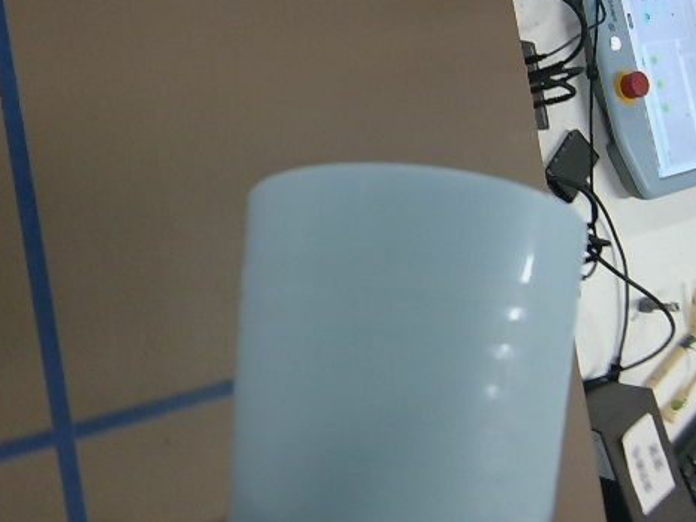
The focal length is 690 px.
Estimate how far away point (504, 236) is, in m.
0.118
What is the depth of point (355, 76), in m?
0.498
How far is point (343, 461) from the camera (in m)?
0.115
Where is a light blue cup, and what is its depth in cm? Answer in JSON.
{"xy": [410, 293], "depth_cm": 11.5}
